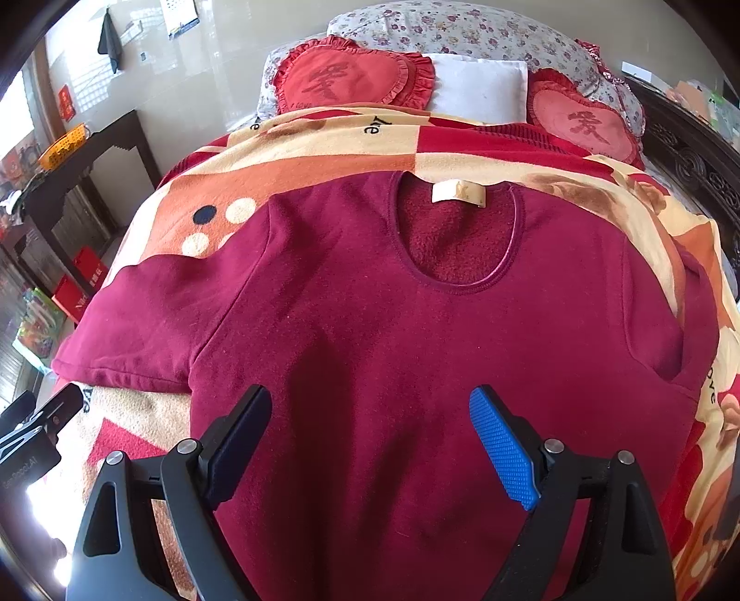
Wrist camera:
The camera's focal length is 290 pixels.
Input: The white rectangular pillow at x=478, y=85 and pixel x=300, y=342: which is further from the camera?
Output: the white rectangular pillow at x=478, y=85
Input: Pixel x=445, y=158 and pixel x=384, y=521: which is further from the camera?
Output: pixel x=445, y=158
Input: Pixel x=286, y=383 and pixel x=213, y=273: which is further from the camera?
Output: pixel x=213, y=273
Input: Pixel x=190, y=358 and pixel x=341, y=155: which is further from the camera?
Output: pixel x=341, y=155
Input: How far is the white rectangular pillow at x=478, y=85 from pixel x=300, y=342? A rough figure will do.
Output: 722 mm
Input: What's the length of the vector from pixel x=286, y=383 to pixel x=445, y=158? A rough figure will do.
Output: 262 mm
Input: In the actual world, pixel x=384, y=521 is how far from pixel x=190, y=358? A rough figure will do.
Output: 165 mm
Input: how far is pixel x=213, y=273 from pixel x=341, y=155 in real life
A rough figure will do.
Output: 184 mm
